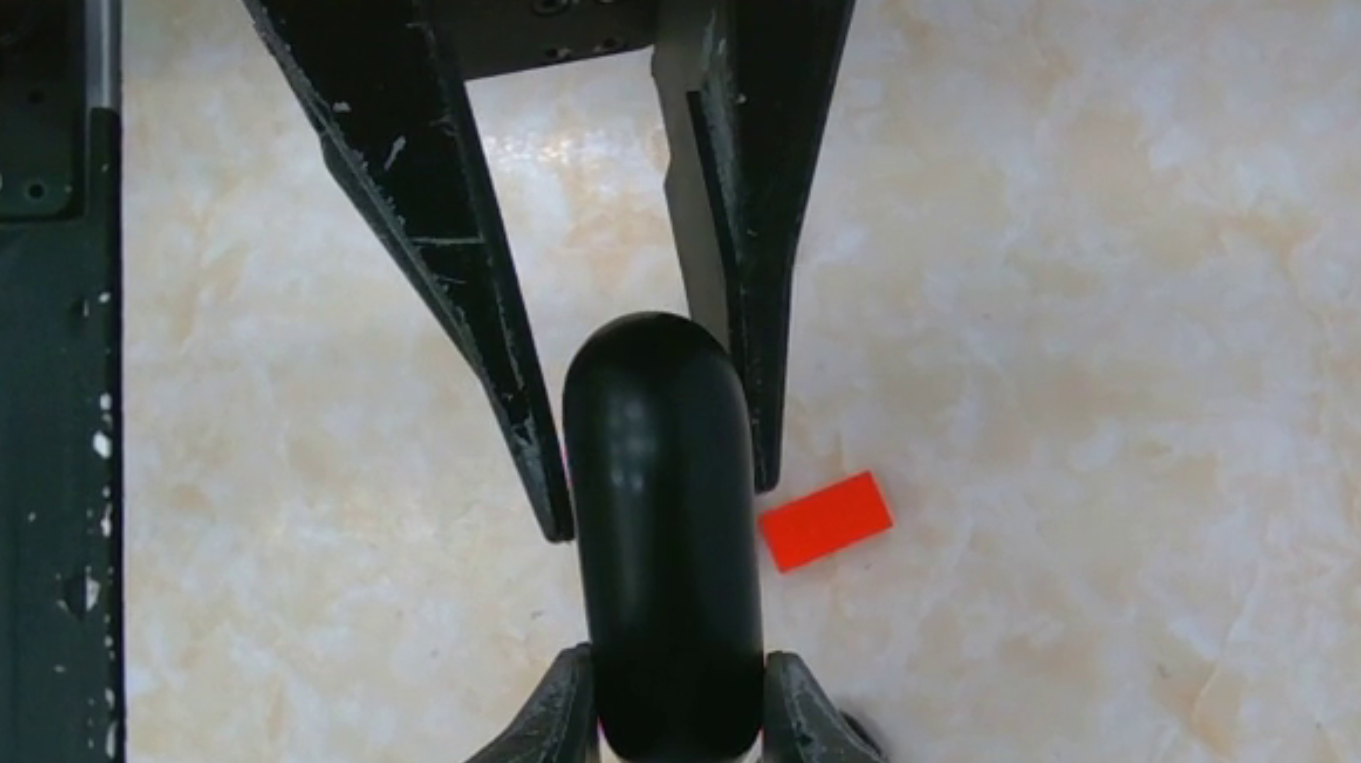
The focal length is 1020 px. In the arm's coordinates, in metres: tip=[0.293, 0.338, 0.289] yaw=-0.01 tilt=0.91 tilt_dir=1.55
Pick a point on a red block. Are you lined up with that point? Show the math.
Red block: pixel (830, 518)
Where the gripper would land, going straight down: (690, 675)
Offset right in the picture ≈ 0.054 m
Offset up in the picture ≈ 0.038 m
Picture right, in the arm's axes = (cos(yaw), sin(yaw)) = (cos(-0.01), sin(-0.01)) = (1.000, -0.010)
Picture up, in the arm's axes = (-sin(yaw), cos(yaw)) = (0.010, 1.000)
Move = offset right × picture right + offset up × picture up = 0.054 × (1.000, -0.010) + 0.038 × (0.010, 1.000) = (0.054, 0.037) m
New position = tip + move = (0.293, 0.338) + (0.054, 0.037) = (0.347, 0.375) m
Length of the move = √(0.054² + 0.037²) = 0.065 m
Lined up (within 0.02 m)? 0.065 ≥ 0.02, so no
